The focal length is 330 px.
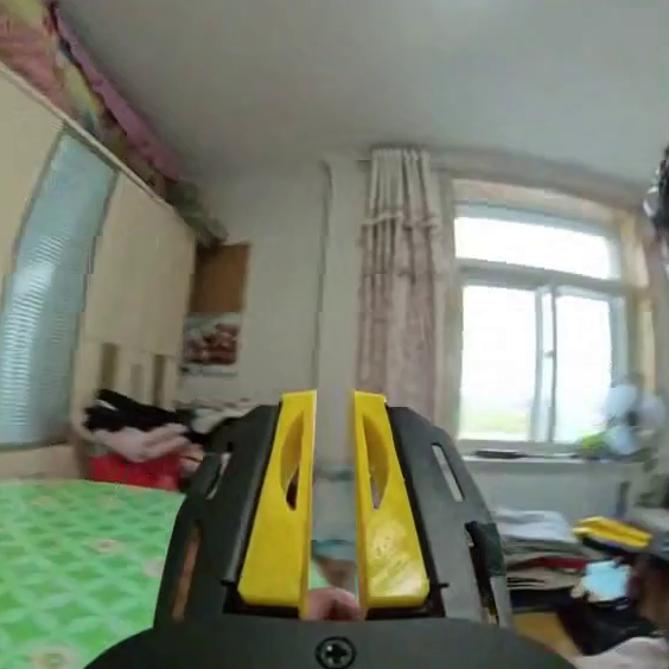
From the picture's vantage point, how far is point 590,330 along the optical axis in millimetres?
2637

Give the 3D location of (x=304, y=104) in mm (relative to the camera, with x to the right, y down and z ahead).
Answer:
(-211, -1802, 2314)

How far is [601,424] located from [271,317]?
3076 mm

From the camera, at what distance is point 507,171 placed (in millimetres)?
2712

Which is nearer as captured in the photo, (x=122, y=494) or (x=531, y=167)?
(x=122, y=494)

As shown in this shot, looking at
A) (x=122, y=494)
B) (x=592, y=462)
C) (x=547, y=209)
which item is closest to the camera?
(x=122, y=494)

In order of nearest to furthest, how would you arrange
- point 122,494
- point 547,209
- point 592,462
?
point 122,494 < point 592,462 < point 547,209

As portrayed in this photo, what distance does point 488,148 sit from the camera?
2.674 m

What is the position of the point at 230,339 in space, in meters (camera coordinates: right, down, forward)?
(-0.856, 0.027, 2.691)

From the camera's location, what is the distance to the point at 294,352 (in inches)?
103.87

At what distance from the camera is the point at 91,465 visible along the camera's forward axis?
4.165 feet

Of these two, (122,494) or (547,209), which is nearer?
(122,494)

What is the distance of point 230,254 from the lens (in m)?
2.859

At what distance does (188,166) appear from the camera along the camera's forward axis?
2857 millimetres

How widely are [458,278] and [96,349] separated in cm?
254.3

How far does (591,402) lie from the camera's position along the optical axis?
2463 mm

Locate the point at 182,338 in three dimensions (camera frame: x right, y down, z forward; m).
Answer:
(-1.223, 0.000, 2.534)

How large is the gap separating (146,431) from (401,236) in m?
2.120

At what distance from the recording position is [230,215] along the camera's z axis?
9.711 ft

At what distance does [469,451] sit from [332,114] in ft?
9.383

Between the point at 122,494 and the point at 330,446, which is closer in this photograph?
the point at 122,494

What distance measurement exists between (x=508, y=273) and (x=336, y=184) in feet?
5.551

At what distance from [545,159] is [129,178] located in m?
3.409
